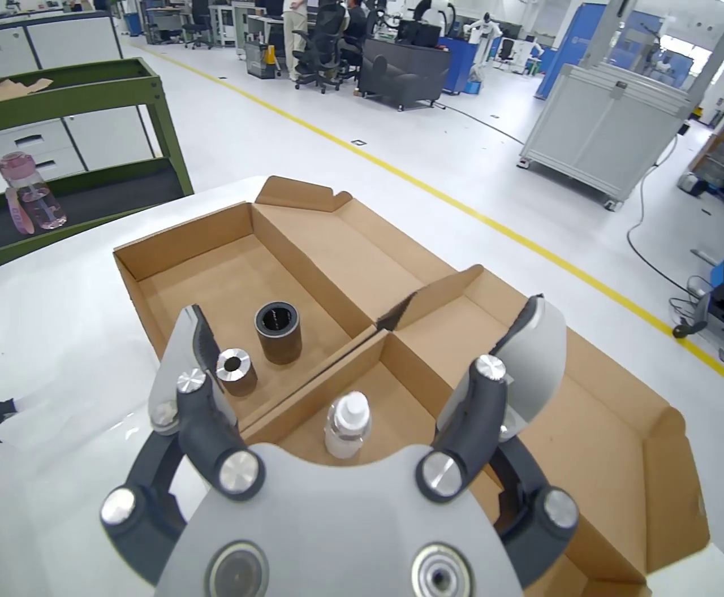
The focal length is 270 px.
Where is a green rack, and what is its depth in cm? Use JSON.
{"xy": [85, 96], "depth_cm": 52.2}
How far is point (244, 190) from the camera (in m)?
0.597
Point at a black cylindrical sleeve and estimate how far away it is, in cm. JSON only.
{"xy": [276, 336], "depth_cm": 30.4}
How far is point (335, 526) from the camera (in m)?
0.050
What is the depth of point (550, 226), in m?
1.827
